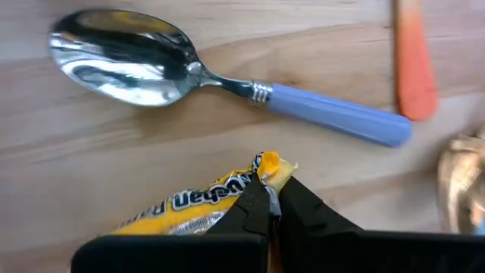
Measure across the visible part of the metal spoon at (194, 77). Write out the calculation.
Actual size ≈ 17.3 cm
Edges: (51, 30), (397, 145)
Size in the image = √((397 − 51)² + (145 − 30)²) = 365 px
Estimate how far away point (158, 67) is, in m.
0.10
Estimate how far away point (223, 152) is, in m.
0.13
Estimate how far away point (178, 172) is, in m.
0.13
